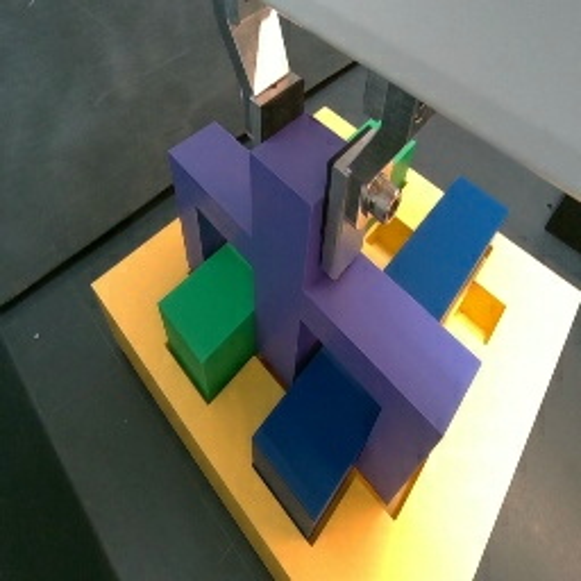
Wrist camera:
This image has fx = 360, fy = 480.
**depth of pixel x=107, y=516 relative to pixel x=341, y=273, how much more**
61 mm

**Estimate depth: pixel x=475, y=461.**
180 mm

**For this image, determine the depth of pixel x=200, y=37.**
347 mm

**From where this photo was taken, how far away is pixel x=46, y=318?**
269 mm

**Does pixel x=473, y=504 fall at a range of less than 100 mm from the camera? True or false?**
false

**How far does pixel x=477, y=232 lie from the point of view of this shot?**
220 mm

